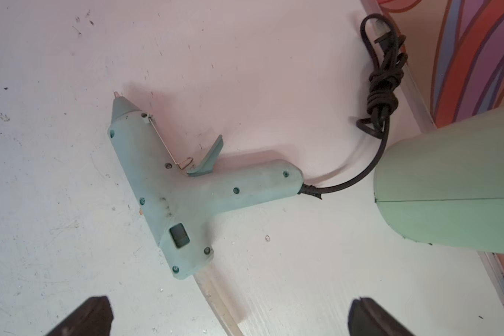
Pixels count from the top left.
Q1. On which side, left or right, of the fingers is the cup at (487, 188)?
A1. right

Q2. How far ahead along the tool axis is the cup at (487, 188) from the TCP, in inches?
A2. about 2.9 inches

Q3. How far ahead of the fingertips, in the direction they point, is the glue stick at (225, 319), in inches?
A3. about 3.1 inches

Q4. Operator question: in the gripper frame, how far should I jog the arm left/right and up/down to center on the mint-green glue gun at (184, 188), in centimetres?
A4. left 4.6 centimetres / down 2.3 centimetres

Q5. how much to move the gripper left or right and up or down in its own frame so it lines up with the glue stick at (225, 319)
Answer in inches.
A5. left 0.4 inches / down 4.7 inches

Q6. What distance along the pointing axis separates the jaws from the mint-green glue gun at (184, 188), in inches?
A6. about 5.0 inches

